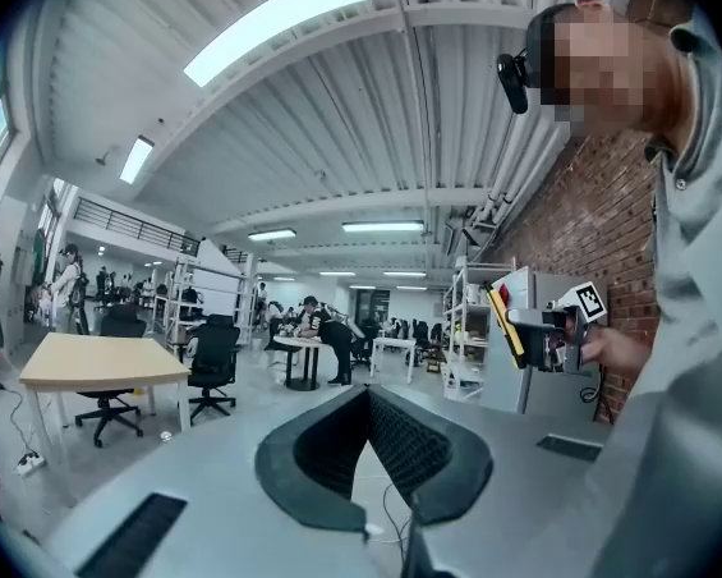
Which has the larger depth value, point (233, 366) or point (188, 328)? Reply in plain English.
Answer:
Point (188, 328), it's more distant.
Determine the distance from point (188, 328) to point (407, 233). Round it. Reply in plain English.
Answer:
The distance is about 5.5 metres.
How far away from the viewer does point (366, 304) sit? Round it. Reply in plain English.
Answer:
It's 6.5 metres away.
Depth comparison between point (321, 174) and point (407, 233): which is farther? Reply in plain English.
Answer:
The farther one is point (407, 233).
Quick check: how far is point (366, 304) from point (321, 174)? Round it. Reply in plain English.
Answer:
Roughly 4.8 metres.
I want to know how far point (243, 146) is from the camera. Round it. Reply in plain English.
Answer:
Close to 1.8 metres.
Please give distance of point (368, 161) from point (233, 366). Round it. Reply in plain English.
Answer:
About 2.8 metres.
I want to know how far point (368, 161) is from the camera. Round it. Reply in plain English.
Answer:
Approximately 2.0 metres.
